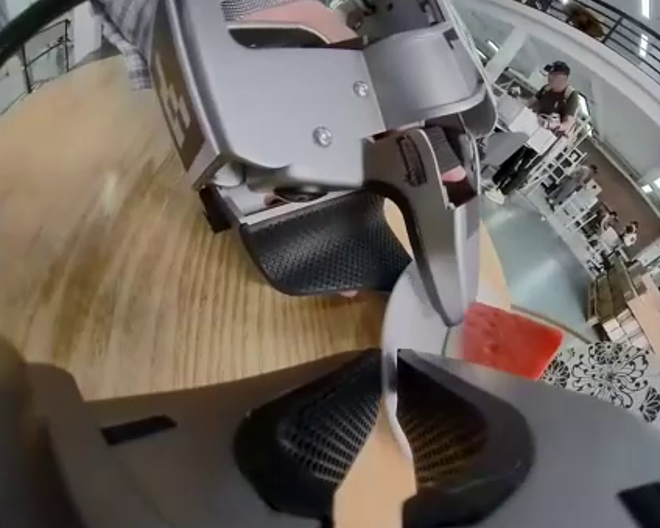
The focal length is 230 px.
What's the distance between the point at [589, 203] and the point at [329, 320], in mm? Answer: 6075 millimetres
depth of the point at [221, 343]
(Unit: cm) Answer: 11.5 centimetres
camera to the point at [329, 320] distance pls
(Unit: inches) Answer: 5.5 inches
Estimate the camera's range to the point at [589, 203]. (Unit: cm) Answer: 291.3 centimetres
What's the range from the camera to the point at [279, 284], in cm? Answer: 12.2 centimetres
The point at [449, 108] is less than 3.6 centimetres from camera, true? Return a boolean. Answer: false
